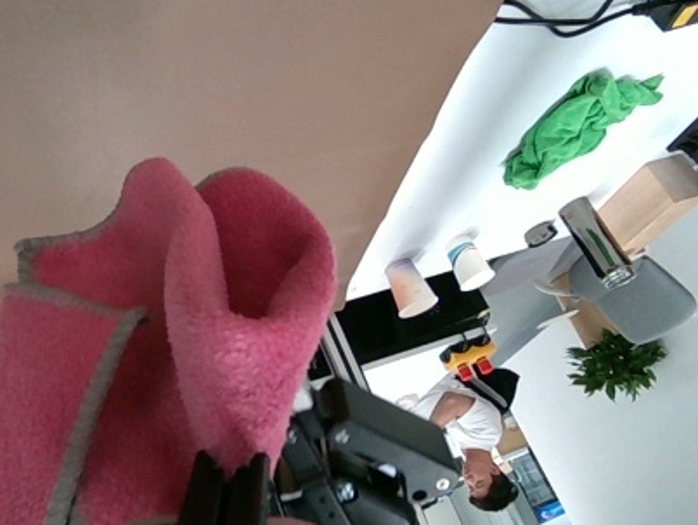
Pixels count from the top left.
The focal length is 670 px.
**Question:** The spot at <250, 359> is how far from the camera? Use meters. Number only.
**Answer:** 0.148

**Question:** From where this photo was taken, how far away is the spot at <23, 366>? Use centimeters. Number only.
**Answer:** 18.0

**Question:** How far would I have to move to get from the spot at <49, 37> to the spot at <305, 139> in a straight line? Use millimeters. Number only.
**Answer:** 312

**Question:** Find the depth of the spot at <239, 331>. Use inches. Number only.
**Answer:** 5.9

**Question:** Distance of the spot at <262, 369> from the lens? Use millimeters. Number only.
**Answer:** 150

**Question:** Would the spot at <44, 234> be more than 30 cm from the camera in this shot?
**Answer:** yes

